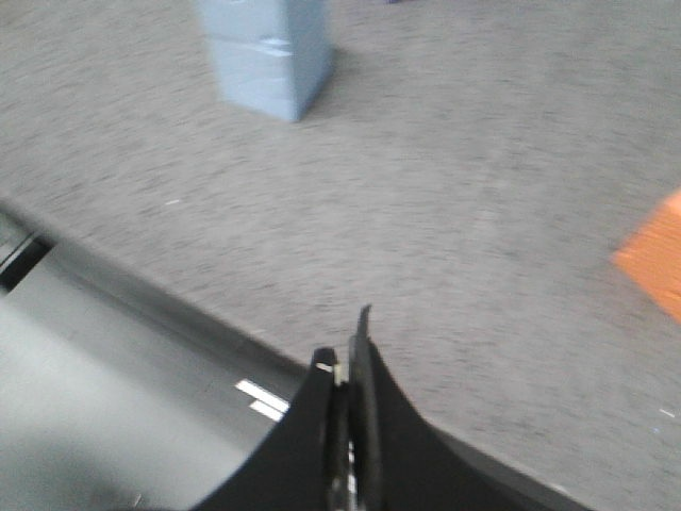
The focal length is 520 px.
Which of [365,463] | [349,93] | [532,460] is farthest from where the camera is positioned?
[349,93]

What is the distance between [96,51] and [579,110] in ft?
1.219

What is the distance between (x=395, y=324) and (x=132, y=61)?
295 millimetres

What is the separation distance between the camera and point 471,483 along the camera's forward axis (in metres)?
0.066

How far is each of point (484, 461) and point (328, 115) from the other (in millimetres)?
245

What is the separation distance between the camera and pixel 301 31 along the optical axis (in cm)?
33.3

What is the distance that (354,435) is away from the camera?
0.316ft

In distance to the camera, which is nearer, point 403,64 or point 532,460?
point 532,460

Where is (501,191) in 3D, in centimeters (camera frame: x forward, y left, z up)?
(34.0, -10.6, 3.4)

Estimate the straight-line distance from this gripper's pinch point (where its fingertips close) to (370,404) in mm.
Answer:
30

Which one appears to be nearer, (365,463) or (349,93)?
(365,463)

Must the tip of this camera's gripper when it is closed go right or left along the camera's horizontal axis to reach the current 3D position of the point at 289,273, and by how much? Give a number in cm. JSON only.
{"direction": "left", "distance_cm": 3.1}

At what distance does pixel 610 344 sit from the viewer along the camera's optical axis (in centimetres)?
28.5

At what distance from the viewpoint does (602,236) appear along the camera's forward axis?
320 millimetres

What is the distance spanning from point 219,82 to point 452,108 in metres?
0.168

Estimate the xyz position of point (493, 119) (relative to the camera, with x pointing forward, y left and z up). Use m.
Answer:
(0.372, -0.110, 0.087)

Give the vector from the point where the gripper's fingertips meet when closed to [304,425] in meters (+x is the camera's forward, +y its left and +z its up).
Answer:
(-0.035, 0.008, 0.004)

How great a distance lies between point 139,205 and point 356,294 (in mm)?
154

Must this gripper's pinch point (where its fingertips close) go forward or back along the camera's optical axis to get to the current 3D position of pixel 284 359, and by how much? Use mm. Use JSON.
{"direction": "forward", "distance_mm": 176}

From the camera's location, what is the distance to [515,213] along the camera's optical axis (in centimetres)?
33.0

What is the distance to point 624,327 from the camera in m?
0.290

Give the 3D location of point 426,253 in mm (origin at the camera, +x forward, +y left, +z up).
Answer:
(317, -54, -6)

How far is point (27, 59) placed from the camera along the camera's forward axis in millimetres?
420

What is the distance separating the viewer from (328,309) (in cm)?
30.0

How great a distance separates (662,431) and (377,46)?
321mm

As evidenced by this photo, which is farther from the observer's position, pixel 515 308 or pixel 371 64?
pixel 371 64

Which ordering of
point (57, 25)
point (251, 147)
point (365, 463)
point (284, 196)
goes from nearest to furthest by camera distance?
point (365, 463) → point (284, 196) → point (251, 147) → point (57, 25)
